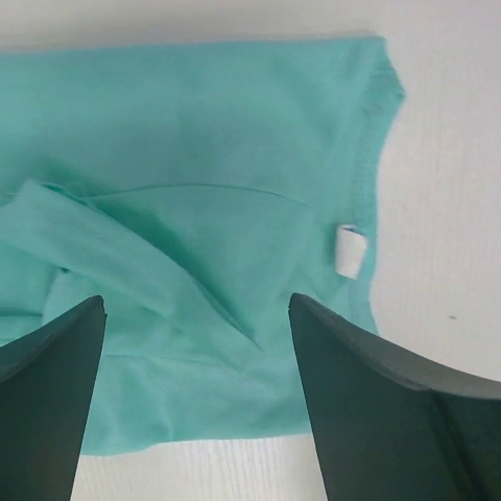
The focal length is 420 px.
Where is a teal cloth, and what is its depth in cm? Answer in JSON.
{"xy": [179, 183], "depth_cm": 24.7}
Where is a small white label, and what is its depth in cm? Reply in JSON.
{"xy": [352, 244], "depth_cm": 25.8}
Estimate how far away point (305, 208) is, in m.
0.251
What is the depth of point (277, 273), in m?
0.257
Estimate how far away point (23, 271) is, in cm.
25.9
